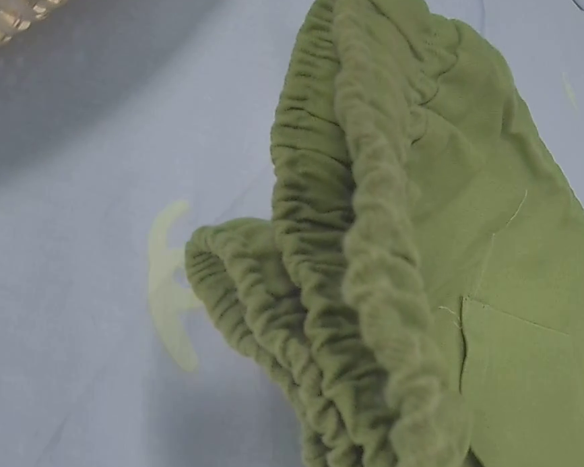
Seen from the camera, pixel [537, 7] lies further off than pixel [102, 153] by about 20.5 centimeters.
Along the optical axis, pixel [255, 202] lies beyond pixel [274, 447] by 2.2 centimeters.
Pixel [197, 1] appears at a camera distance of 14.4 centimeters.
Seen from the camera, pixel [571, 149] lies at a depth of 25.4 centimeters.
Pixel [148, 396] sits 10.1 centimeters from the camera.
